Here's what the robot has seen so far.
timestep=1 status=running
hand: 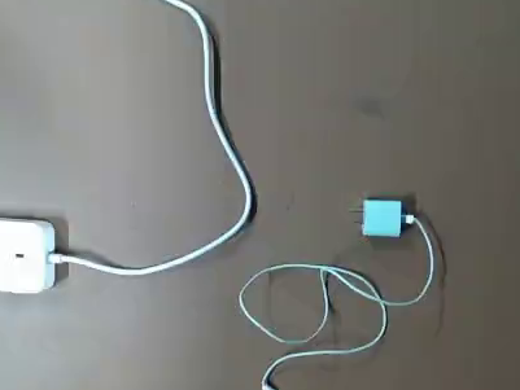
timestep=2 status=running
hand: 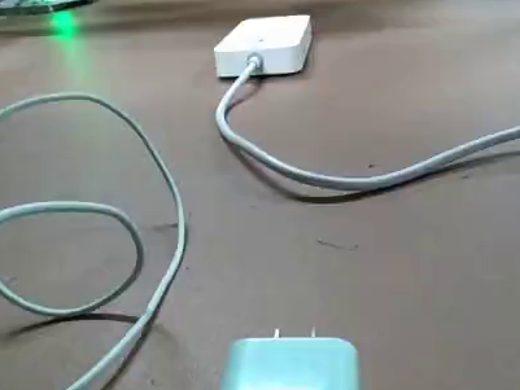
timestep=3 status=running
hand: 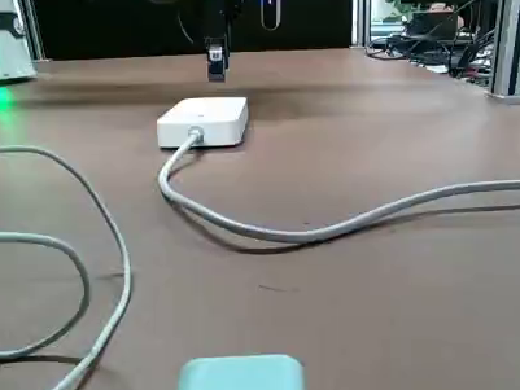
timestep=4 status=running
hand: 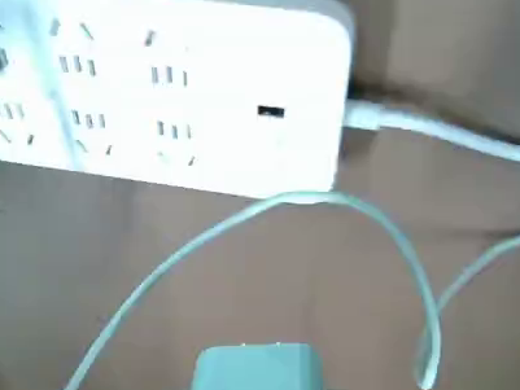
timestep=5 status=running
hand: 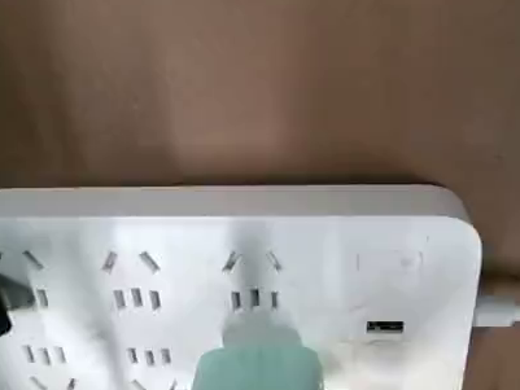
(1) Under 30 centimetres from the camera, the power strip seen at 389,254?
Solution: yep
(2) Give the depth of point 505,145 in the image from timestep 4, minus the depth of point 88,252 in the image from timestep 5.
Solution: 5.6 centimetres
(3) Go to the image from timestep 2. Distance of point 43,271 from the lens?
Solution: 25.0 centimetres
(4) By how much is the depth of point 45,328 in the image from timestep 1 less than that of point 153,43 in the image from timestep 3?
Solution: 111.3 centimetres
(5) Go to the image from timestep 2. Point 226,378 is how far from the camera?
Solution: 14.4 centimetres
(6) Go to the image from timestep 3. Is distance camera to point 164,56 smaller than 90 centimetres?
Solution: nope
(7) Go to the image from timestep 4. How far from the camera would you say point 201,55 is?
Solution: 20.8 centimetres
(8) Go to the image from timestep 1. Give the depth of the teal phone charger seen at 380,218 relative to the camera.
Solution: 58.3 centimetres
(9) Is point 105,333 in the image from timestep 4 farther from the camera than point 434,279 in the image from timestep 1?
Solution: nope
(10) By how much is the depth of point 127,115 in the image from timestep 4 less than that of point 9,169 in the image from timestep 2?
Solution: 14.2 centimetres
